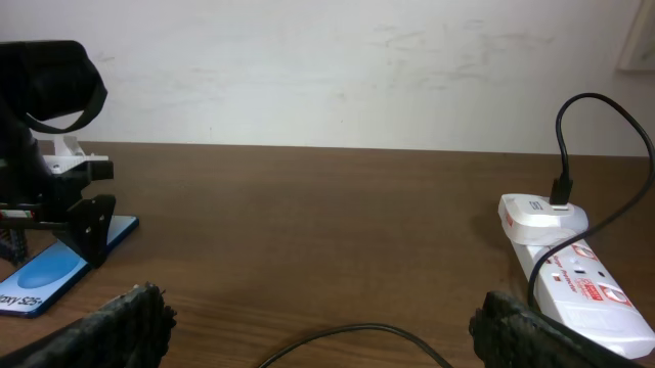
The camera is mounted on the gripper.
1. Camera distance of the spot at (349, 228)? (Unit: millimeters)
412
2. Find the distance between the spot at (592, 155) and the camera. (Unit: millimeters)
561
3. How far does the spot at (31, 29) lie from the point of view of this shot? (Unit: millimeters)
641
